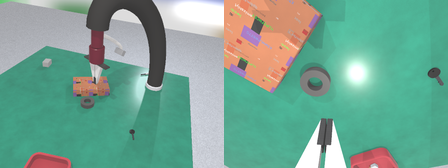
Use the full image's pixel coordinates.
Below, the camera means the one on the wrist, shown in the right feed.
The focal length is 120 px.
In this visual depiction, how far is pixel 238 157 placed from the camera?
434 millimetres

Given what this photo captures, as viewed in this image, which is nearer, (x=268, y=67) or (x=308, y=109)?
(x=268, y=67)

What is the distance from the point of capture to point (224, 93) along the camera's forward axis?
290 millimetres

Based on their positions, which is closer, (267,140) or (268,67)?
(268,67)

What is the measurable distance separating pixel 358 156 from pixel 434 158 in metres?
0.257

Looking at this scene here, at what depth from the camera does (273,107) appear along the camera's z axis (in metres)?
0.307

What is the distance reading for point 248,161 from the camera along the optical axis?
44.5cm

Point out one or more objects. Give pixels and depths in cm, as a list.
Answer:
- book (266,38): 18.9 cm
- plug (373,166): 41.1 cm
- key (435,74): 24.4 cm
- tray (373,156): 36.8 cm

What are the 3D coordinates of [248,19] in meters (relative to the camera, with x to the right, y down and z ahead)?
(-0.129, -0.096, 0.176)

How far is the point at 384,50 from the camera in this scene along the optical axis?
0.227 m

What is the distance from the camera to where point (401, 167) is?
0.431 m

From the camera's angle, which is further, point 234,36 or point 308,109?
point 308,109

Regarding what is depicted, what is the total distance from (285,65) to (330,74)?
90mm

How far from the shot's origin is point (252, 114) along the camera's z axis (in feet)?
1.060

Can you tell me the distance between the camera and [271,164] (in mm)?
450

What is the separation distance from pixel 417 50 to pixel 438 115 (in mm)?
197

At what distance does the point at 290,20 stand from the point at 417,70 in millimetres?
252

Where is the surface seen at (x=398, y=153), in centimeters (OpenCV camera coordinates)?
(20.3, 22.7, 39.0)
